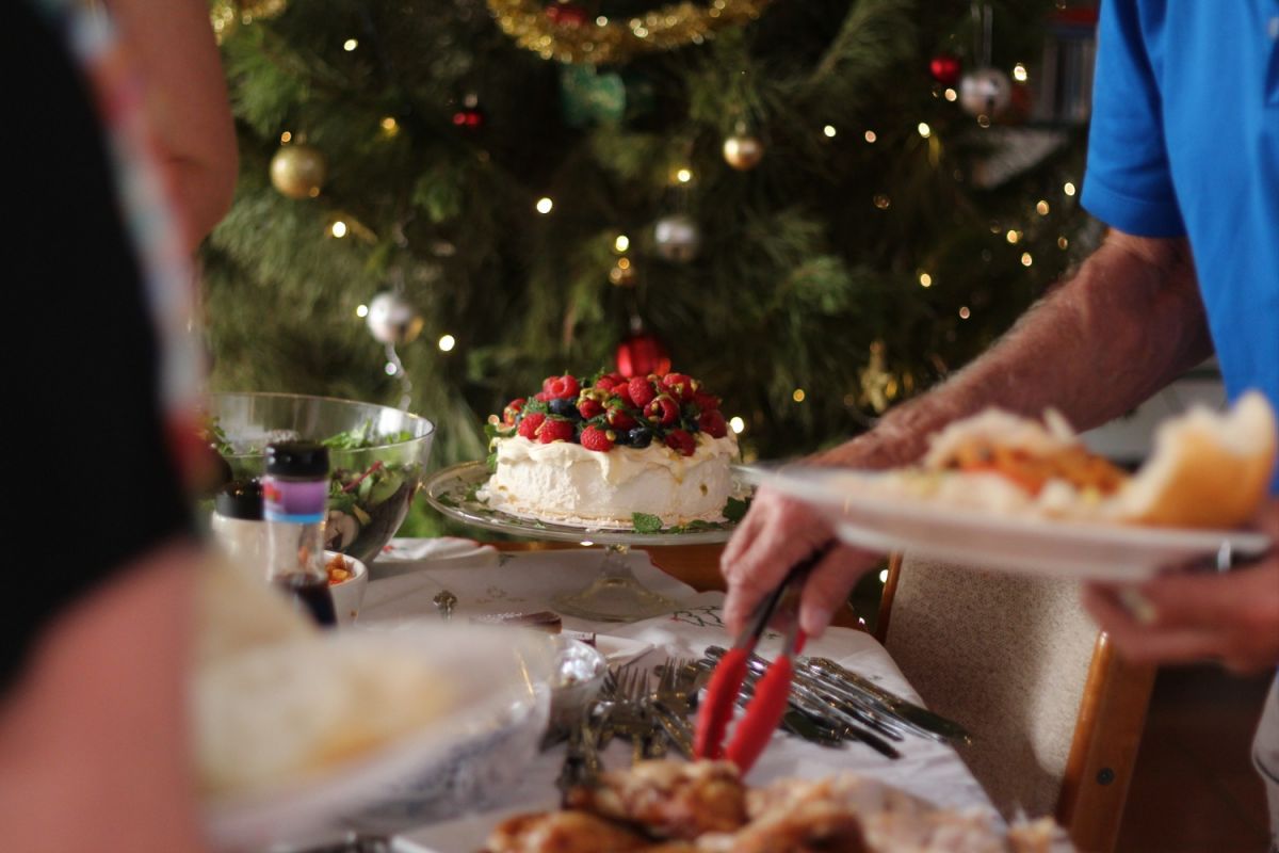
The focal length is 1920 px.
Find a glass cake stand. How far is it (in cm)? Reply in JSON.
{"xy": [614, 541], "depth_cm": 202.4}
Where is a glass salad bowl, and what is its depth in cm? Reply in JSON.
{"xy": [353, 456], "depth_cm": 193.1}
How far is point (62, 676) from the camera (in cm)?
99.1
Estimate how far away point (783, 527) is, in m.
1.480
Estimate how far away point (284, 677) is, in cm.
107.7
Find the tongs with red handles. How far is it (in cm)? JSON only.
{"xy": [767, 683], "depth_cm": 141.1}
